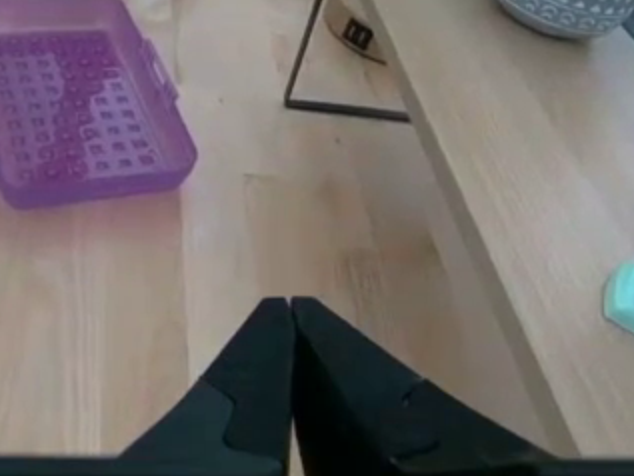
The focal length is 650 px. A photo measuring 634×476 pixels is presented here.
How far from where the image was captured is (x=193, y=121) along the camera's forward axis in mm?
489

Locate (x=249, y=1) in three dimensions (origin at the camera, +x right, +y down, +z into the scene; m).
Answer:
(-0.069, -0.238, 0.635)

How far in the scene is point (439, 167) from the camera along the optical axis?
1.028ft

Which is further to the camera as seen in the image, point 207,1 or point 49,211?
point 207,1

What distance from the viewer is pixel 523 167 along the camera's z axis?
322mm

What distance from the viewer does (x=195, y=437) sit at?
6.1 centimetres

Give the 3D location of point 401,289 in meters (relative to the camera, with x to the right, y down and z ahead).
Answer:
(0.054, 0.033, 0.445)

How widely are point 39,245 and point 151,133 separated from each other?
0.13 meters

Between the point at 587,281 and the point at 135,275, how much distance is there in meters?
0.24

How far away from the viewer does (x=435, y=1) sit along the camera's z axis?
0.41m

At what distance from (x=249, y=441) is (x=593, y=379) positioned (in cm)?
21.3

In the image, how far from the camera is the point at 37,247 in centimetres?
37.1

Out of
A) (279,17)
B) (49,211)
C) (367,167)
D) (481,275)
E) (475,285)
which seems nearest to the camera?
(481,275)

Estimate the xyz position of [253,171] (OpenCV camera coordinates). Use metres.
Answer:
(-0.049, -0.050, 0.475)

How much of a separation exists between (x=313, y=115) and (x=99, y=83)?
0.18 m

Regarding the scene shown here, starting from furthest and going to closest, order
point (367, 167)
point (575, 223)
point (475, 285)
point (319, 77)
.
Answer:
1. point (319, 77)
2. point (367, 167)
3. point (475, 285)
4. point (575, 223)

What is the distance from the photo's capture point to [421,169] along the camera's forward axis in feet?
1.77

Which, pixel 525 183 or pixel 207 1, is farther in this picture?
pixel 207 1

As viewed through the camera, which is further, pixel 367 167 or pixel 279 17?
pixel 279 17

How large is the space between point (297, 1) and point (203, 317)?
0.41 metres

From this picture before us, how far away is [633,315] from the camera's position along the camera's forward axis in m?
0.27

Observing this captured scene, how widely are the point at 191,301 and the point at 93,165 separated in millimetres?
122

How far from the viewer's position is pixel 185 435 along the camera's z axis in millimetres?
61
